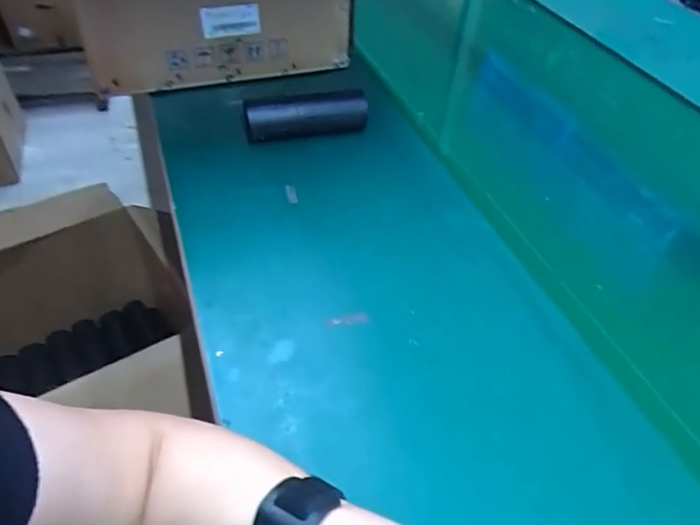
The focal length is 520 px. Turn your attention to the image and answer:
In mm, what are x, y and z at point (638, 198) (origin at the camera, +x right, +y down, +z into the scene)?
(985, -219, 1736)

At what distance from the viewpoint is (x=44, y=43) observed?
6.787 feet

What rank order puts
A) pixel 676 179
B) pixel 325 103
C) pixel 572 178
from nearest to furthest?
pixel 325 103
pixel 676 179
pixel 572 178

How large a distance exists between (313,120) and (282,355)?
0.348 metres

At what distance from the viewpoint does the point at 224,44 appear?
74.2 cm

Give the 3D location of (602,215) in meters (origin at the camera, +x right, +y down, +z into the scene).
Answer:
(0.915, -0.171, 1.849)

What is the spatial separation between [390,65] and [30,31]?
5.420 feet

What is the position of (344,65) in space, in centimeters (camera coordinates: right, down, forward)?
(-0.8, -32.2, 84.4)

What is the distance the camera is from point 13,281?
107.9cm

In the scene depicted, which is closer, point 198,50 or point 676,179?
point 198,50

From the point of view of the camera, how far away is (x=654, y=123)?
62.12 inches

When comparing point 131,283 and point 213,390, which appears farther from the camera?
point 131,283

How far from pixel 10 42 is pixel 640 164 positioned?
241.0cm

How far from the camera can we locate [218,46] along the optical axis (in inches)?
29.33

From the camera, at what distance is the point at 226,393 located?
17.20 inches

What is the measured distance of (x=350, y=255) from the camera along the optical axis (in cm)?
68.2

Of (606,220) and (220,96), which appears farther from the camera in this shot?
(606,220)

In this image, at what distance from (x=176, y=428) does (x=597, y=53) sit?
1.569 metres

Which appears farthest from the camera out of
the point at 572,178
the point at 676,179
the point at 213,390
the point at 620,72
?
the point at 572,178

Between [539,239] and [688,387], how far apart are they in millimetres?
664

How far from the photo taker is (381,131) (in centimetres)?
72.7

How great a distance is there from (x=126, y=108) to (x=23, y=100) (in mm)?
544

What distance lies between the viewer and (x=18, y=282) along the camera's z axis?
1.083 meters
